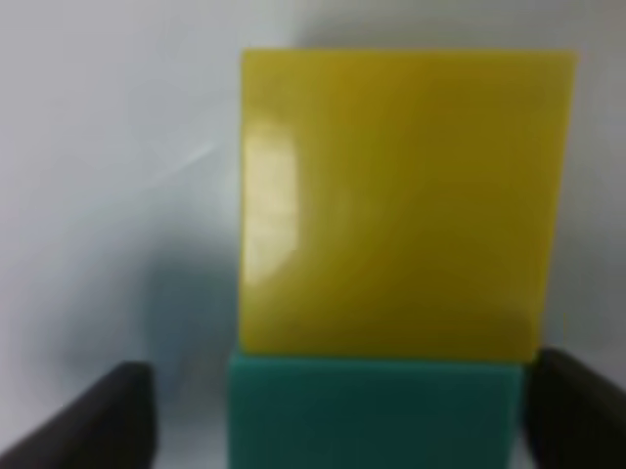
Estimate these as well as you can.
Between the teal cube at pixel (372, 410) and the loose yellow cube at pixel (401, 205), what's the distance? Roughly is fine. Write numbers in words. thirty-four millimetres
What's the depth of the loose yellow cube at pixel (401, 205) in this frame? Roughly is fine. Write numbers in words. ninety-one millimetres
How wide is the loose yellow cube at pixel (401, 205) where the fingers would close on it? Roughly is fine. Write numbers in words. forty-seven millimetres
